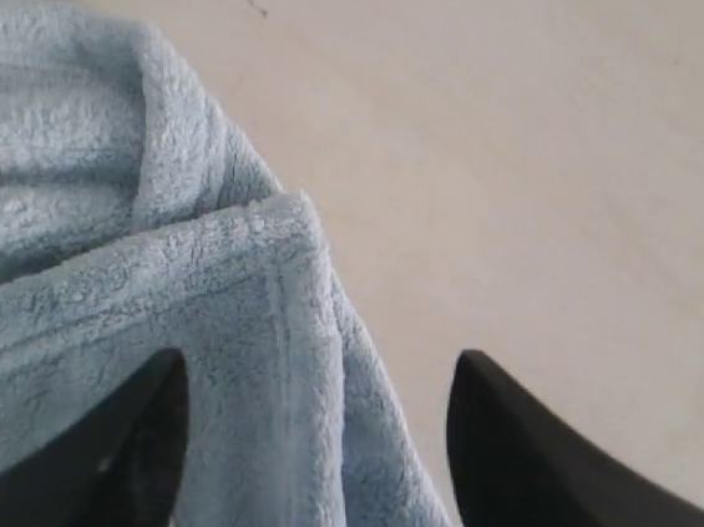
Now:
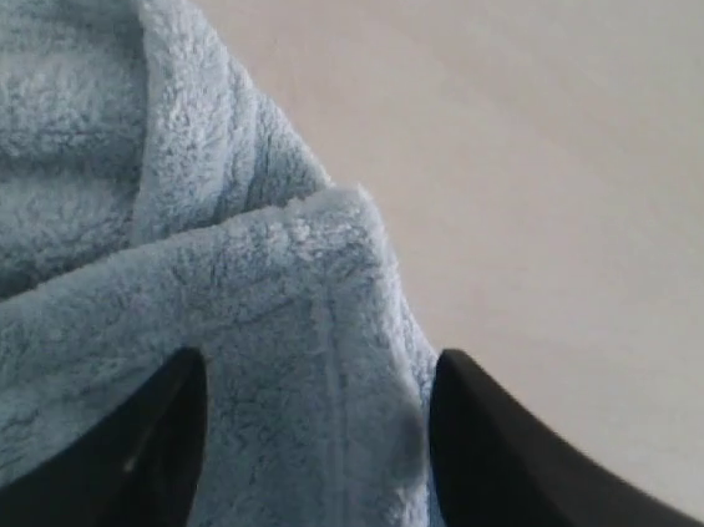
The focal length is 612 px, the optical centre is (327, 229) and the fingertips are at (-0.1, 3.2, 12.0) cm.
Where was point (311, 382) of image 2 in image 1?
[264, 338]
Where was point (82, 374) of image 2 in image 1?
[96, 326]
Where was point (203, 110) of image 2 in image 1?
[186, 133]
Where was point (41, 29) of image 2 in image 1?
[64, 70]
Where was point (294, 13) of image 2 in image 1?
[255, 58]
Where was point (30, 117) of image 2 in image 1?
[57, 138]
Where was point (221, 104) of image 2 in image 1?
[199, 129]
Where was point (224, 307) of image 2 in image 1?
[201, 280]
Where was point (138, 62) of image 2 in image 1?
[137, 97]
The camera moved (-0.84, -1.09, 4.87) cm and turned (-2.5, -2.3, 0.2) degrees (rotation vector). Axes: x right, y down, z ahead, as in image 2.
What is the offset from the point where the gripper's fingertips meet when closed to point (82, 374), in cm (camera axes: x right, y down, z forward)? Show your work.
Match in image 1: (96, 326)
Lens distortion: small
Corrected for the turn = (96, 326) rotated by (2.5, 2.3, -0.2) degrees = (125, 298)
Shift in y = 298 - 374 = -76 px
Pixels from centre = 298 - 229 = 69 px
Depth = (focal length * move down - pixels from centre * move ahead) / shift = (612 * (-1.09) - 69 * 4.87) / (-76) = (-667.08 - 336.03) / (-76) = -1003.11 / (-76) = 13.2 cm
Right of the camera = (x - centre x) * depth / focal length = (82 - 327) * 13.2 / 612 = -5.3 cm
Down from the camera = (y - centre y) * depth / focal length = (374 - 229) * 13.2 / 612 = 3.1 cm
Offset = (right, down, depth) - fingertips = (-5.3, 3.1, 13.2) - (-0.1, 3.2, 12.0) = (-5.2, -0.1, 1.2) cm
Would the fingertips close on that exact spot? no
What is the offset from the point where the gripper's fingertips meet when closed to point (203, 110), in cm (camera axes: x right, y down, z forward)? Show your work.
Match in image 1: (186, 133)
Lens distortion: small
Corrected for the turn = (186, 133) rotated by (2.5, 2.3, -0.2) degrees = (210, 107)
Shift in x = 210 - 203 = 7 px, too small to triangulate
Estimated depth ≈ 13.5 cm
Right of the camera = (x - centre x) * depth / focal length = (203 - 327) * 13.5 / 612 = -2.7 cm
Down from the camera = (y - centre y) * depth / focal length = (110 - 229) * 13.5 / 612 = -2.6 cm
Offset = (right, down, depth) - fingertips = (-2.7, -2.6, 13.5) - (-0.1, 3.2, 12.0) = (-2.6, -5.8, 1.5) cm
Would the fingertips close on that exact spot? no
